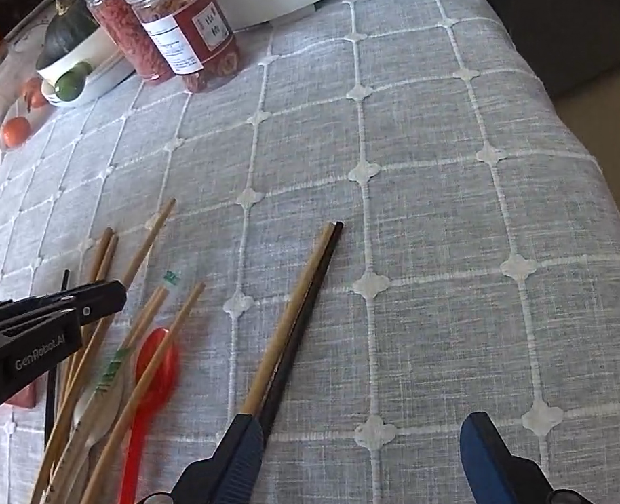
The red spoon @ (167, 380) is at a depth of 21 cm.
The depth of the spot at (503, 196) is 19 cm.
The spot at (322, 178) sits 24 cm from the camera.
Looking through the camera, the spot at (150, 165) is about 30 cm away.
